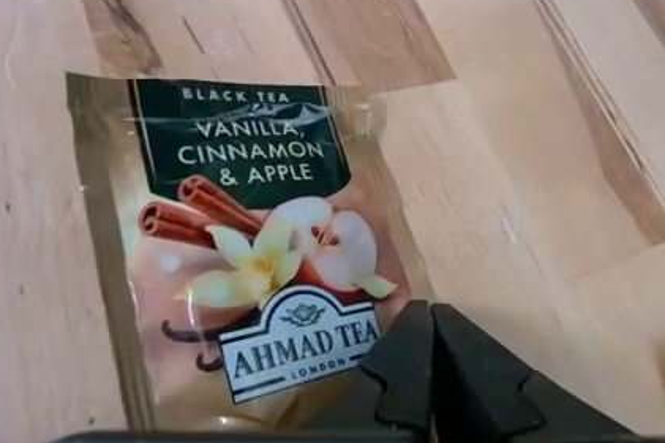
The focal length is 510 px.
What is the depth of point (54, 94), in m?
0.106
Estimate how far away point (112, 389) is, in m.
0.089
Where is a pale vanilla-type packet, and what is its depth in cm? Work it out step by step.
Location: (251, 271)
Edge pixels: (98, 266), (385, 211)
Apparent span = sqrt((385 - 98)**2 + (266 - 211)**2) = 292 px
Physical span ~ 5.9 cm
Distance = focal length * physical span / apparent span = 510 * 5.9 / 292 = 10.3 cm
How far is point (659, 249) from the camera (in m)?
0.136
